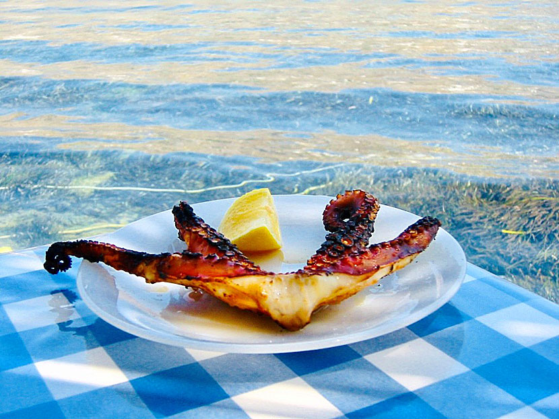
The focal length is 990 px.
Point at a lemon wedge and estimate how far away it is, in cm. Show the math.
Pixel: (252, 222)
Edge pixels: (250, 191), (255, 251)
Size in the image = √((255 - 250)² + (251 - 191)²) = 60 px
Actual size ≈ 4.4 cm
Distance from the camera = focal length × actual size / size in the image = 990 × 4.4 / 60 = 72.6 cm
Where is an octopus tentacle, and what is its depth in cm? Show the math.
Pixel: (145, 262)
Edge pixels: (46, 254), (262, 272)
Size in the image = √((262 - 46)² + (272 - 254)²) = 217 px
Actual size ≈ 13.5 cm
Distance from the camera = focal length × actual size / size in the image = 990 × 13.5 / 217 = 61.6 cm
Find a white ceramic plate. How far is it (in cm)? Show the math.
Pixel: (257, 329)
Edge pixels: (79, 292), (462, 278)
Size in the image = √((462 - 79)² + (292 - 278)²) = 383 px
Actual size ≈ 24.2 cm
Distance from the camera = focal length × actual size / size in the image = 990 × 24.2 / 383 = 62.6 cm
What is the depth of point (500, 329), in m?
0.625
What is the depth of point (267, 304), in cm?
58.7
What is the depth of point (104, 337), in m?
0.622
